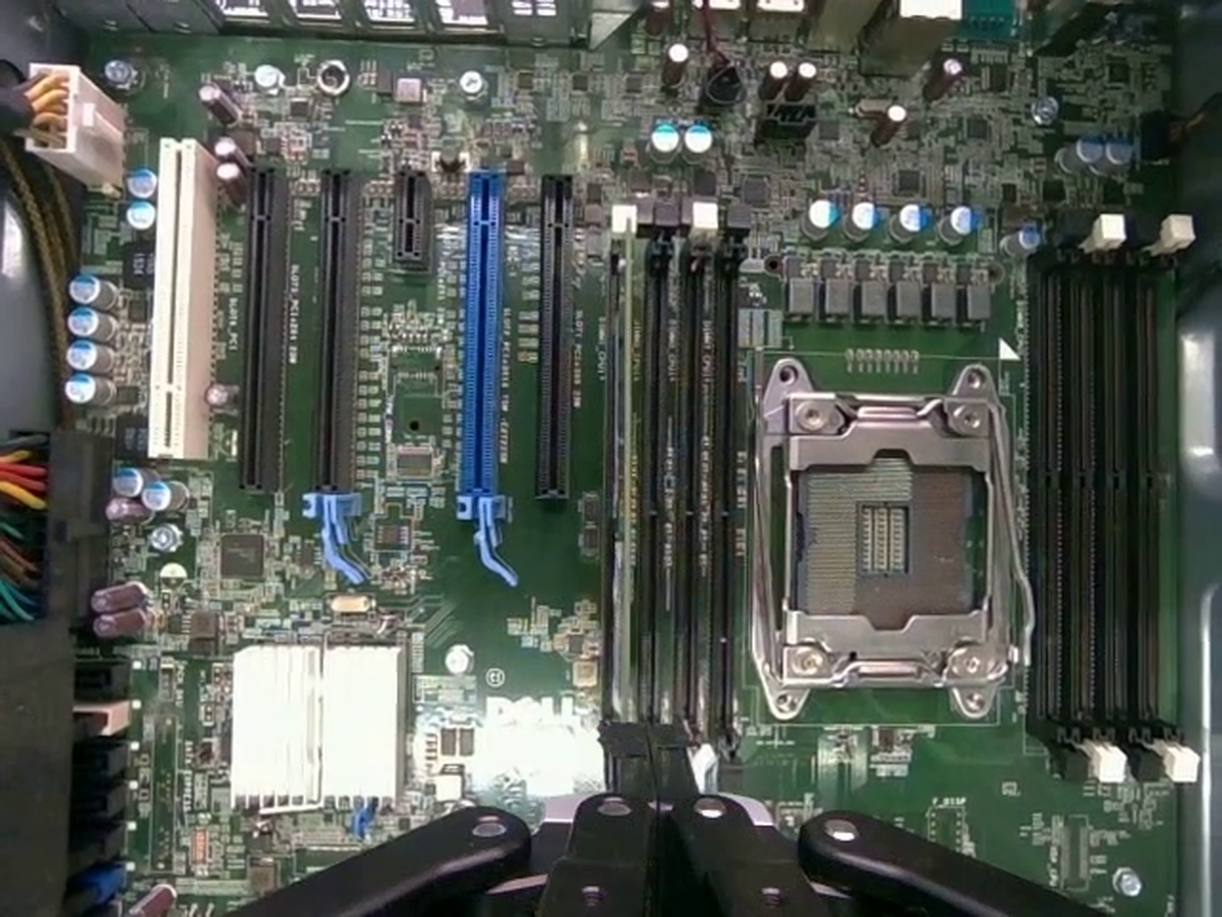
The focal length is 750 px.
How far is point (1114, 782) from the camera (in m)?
0.221
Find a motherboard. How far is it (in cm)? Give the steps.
Pixel: (697, 371)
Opposite edges: (117, 461), (1173, 458)
Size in the image = √((1173 − 117)² + (461 − 458)²) = 1056 px
Physical size ≈ 30.8 cm
Distance = focal length × physical size / size in the image = 750 × 30.8 / 1056 = 21.9 cm
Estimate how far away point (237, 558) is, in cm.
21.2
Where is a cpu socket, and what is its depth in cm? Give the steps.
Pixel: (888, 583)
Opposite edges: (891, 396), (891, 686)
Size in the image = 686 − 396 = 290 px
Physical size ≈ 8.3 cm
Distance = focal length × physical size / size in the image = 750 × 8.3 / 290 = 21.5 cm
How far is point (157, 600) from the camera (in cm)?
21.1
